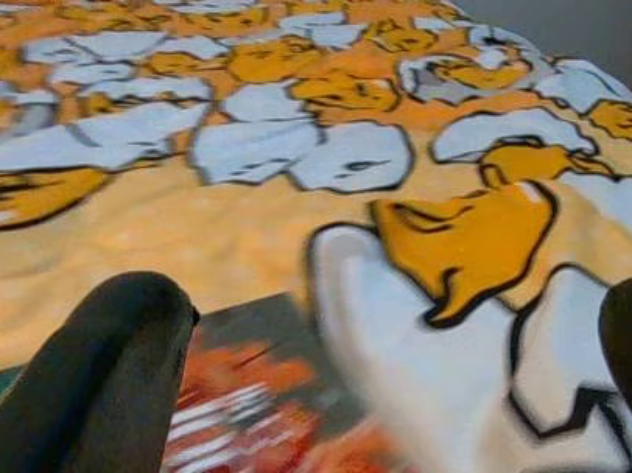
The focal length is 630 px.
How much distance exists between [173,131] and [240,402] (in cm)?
34.6

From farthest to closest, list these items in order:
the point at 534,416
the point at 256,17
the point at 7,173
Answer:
the point at 256,17 > the point at 7,173 > the point at 534,416

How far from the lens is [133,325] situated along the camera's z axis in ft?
0.266

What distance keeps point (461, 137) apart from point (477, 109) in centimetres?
7.6

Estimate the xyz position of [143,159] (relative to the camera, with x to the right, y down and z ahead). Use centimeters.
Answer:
(-13.1, -5.8, 49.0)

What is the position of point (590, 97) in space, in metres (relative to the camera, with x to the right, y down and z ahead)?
(0.261, -0.132, 0.587)

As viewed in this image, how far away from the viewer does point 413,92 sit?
2.050 feet

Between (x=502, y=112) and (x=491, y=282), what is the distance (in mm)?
304

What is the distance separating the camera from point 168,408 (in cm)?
9.5

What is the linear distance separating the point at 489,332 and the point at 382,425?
6.4 centimetres

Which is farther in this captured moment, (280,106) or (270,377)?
(280,106)

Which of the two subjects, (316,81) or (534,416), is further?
(316,81)

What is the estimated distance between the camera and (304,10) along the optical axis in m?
0.967

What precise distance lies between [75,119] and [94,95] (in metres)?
0.071

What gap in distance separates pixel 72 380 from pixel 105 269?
29.2 cm

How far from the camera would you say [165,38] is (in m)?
0.847

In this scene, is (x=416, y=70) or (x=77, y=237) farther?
(x=416, y=70)

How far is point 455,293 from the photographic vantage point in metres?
0.287

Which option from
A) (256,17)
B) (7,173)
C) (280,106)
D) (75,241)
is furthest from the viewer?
(256,17)

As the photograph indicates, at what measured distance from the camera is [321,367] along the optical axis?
0.260m

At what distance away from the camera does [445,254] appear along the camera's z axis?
314mm

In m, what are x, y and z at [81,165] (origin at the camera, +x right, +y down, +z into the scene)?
(-0.174, -0.052, 0.479)

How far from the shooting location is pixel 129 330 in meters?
0.080
